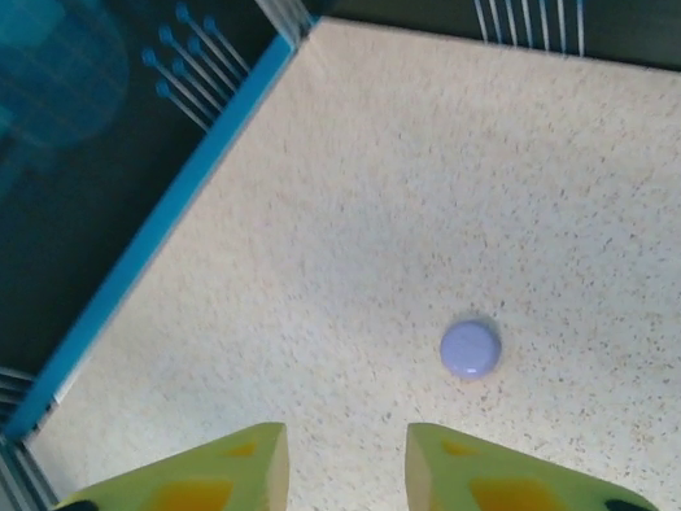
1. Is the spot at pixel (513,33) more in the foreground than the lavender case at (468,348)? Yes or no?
No.
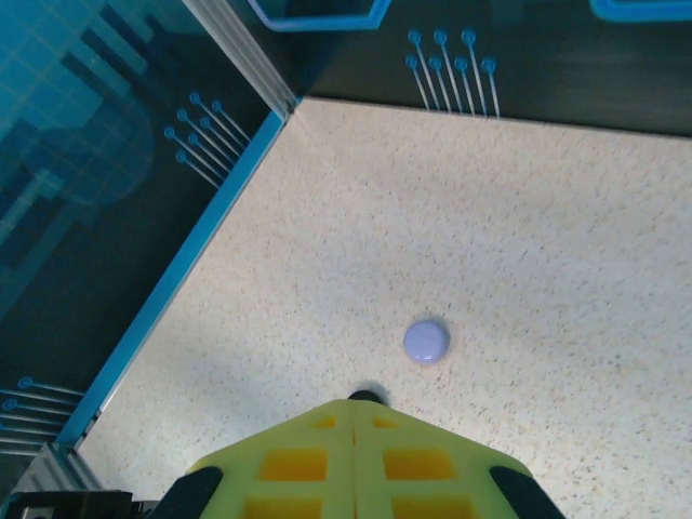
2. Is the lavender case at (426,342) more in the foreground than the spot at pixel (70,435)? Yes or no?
Yes.
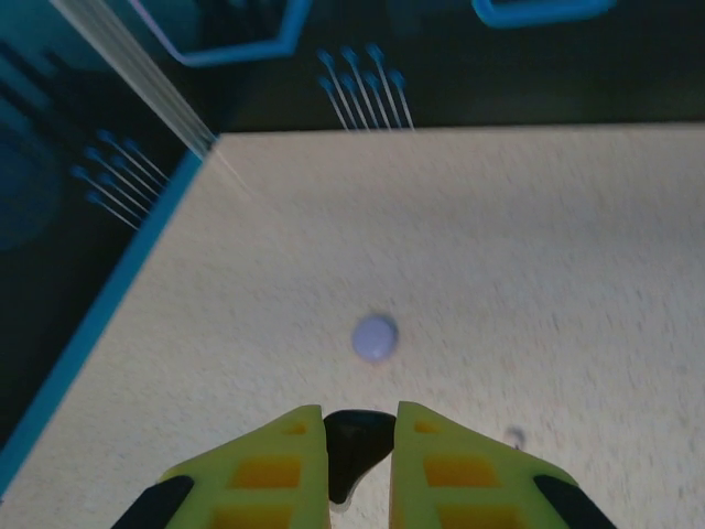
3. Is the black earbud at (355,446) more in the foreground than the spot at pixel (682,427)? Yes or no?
Yes.
